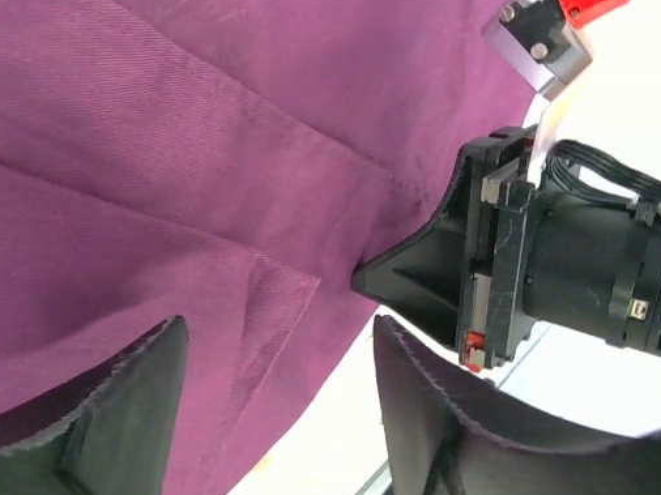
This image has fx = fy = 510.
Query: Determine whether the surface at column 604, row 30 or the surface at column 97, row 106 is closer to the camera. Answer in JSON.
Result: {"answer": "surface at column 97, row 106"}
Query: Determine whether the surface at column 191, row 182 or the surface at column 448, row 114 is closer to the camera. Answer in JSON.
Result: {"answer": "surface at column 191, row 182"}
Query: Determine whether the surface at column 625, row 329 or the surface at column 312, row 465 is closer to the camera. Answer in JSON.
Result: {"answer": "surface at column 625, row 329"}
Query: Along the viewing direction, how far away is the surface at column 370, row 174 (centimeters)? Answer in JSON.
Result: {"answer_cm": 27.2}
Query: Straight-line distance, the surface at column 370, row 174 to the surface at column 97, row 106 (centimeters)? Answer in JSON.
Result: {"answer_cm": 15.4}
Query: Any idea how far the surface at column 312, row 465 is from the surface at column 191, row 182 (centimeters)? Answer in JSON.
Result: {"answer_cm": 25.5}
